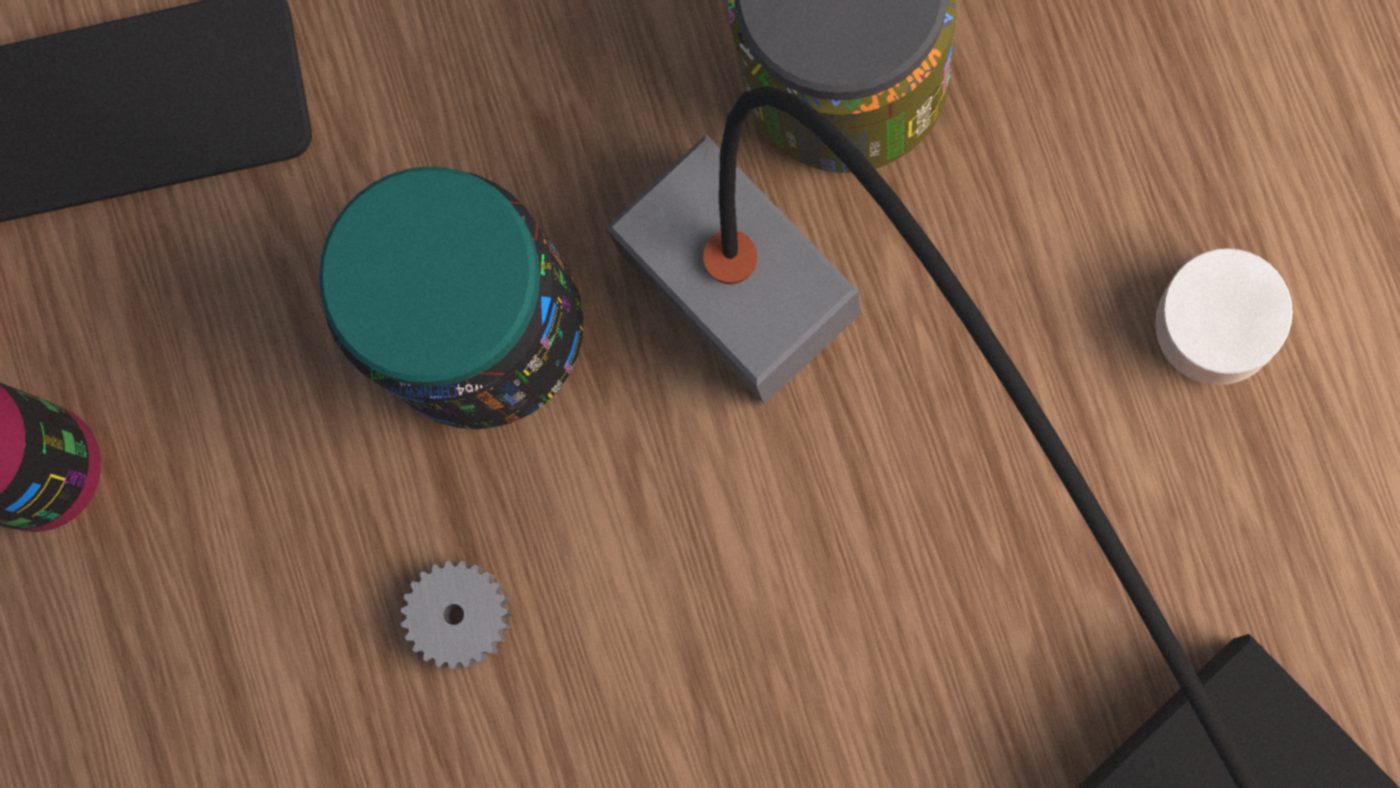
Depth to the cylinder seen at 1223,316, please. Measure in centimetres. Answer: I'd say 92.4 centimeters.
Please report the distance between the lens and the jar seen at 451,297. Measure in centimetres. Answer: 86.2 centimeters, roughly.
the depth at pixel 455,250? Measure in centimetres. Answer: It's 86.5 centimeters away.
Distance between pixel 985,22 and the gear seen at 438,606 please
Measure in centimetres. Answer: That's roughly 32.2 centimeters.
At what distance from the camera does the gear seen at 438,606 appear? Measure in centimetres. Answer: 95.1 centimeters from the camera.
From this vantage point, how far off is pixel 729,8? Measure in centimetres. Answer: 88.7 centimeters or so.
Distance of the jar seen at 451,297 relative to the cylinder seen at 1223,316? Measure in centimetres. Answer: Approximately 29.5 centimeters.
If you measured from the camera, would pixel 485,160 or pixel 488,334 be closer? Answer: Looks like pixel 488,334.
